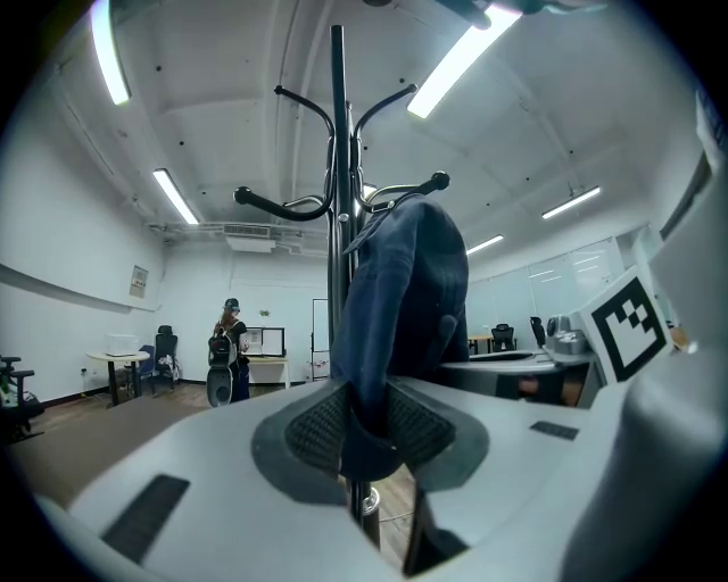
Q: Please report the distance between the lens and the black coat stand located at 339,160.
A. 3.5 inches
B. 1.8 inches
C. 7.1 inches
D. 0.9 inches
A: C
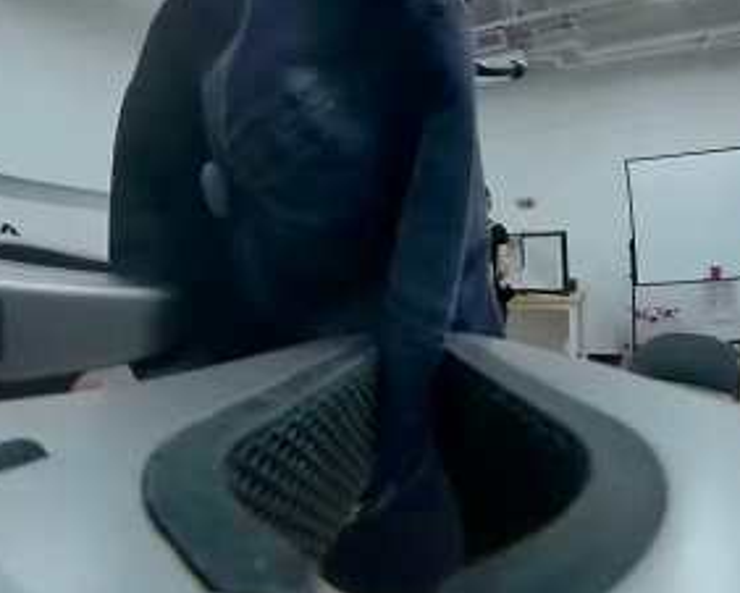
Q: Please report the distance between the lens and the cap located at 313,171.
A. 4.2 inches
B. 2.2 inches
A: A
